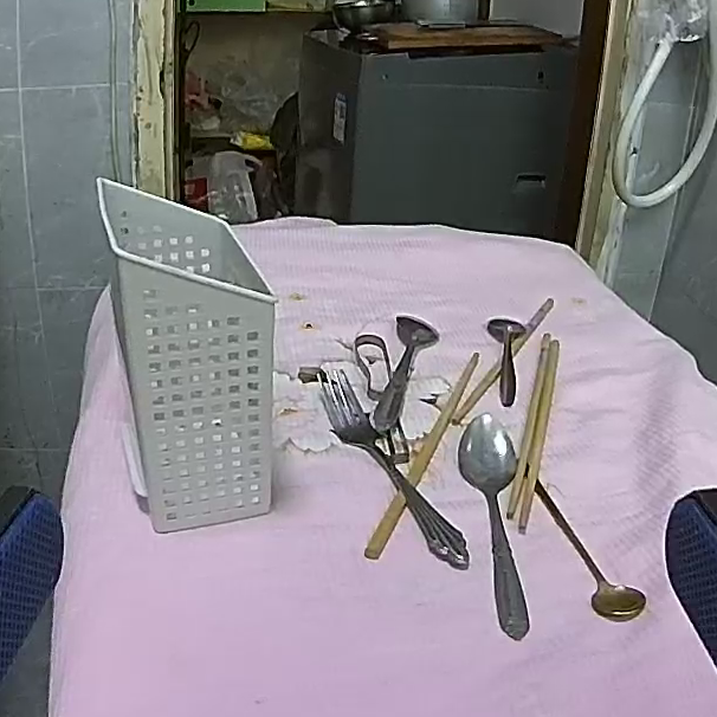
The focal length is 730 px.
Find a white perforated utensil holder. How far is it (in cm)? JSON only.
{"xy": [195, 314], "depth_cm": 32.6}
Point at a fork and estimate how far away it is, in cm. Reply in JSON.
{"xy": [347, 415], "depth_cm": 48.8}
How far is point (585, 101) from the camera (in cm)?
114.2
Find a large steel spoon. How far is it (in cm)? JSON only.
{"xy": [484, 453], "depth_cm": 43.6}
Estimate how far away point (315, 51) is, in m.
1.641
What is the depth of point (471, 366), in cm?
55.3
